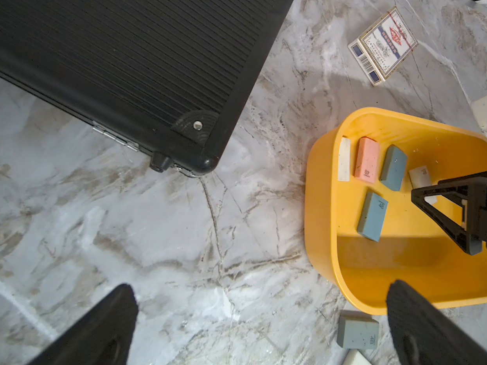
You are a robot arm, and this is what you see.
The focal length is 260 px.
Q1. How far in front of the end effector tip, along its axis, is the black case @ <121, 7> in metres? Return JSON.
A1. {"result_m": 0.134}

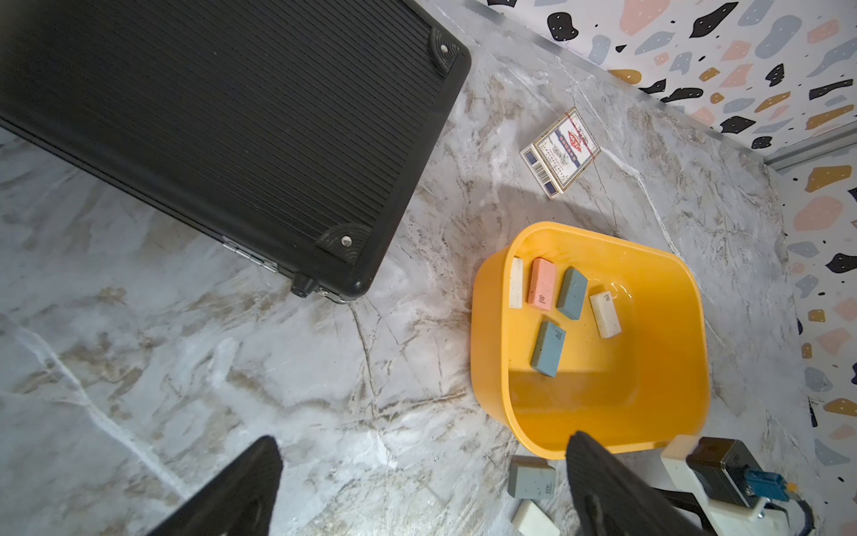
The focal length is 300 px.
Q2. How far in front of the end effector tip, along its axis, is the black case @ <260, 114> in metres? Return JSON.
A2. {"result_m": 0.128}

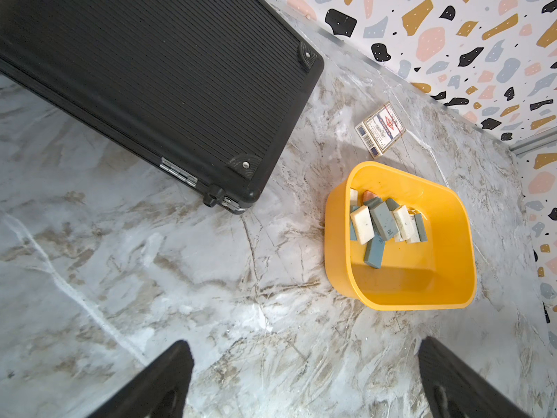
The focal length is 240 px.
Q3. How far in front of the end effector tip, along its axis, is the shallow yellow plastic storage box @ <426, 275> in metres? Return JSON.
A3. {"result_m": 0.242}

